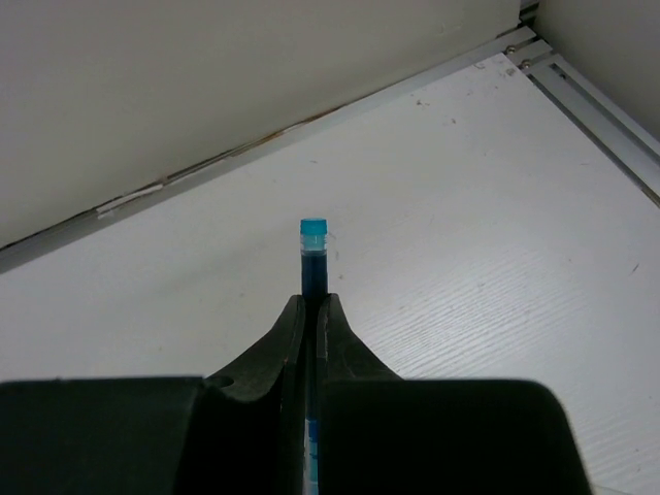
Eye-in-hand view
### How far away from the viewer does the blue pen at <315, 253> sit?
It's 5.5 in away.

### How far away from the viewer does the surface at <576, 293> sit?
It's 12.3 in away.

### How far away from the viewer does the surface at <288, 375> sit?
It's 3.0 in away.

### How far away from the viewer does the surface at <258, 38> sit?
It's 15.1 in away.

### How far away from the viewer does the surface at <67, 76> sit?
It's 13.8 in away.

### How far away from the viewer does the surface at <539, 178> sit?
It's 14.3 in away.

